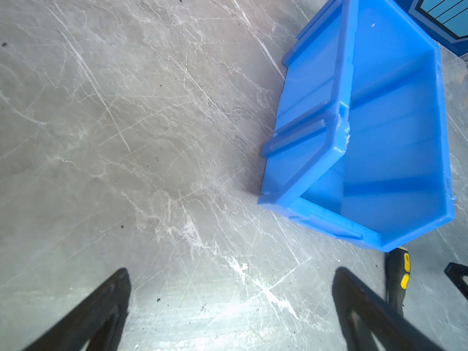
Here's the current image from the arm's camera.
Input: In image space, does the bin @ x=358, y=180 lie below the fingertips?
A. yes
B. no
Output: B.
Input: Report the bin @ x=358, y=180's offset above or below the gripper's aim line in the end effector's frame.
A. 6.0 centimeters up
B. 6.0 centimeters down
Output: B.
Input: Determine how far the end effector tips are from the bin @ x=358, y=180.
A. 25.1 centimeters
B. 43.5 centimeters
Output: A.
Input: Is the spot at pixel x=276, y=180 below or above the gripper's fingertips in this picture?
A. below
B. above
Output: B.
